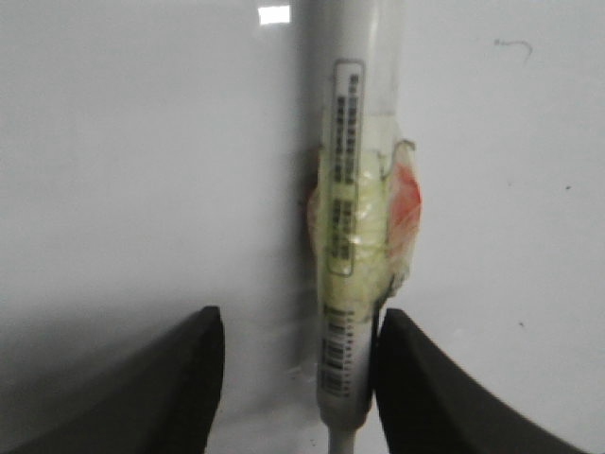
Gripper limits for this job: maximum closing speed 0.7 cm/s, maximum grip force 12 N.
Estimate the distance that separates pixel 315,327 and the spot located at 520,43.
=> roughly 9.1 centimeters
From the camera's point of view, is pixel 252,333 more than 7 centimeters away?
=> yes
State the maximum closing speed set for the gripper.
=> The maximum closing speed is 0.7 cm/s.
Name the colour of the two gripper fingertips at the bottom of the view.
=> Black or very dark grey
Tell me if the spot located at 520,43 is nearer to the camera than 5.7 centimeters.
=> no
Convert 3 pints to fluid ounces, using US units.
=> 3 US pints is 48 US fluid ounces.
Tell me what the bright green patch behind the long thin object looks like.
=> The patch behind the long thin object is red and pale yellowish, not bright green.
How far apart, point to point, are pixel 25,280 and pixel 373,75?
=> roughly 9.1 centimeters
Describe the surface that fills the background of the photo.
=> It is a plain, smooth, pale grey or whitish surface with a few small marks on it.
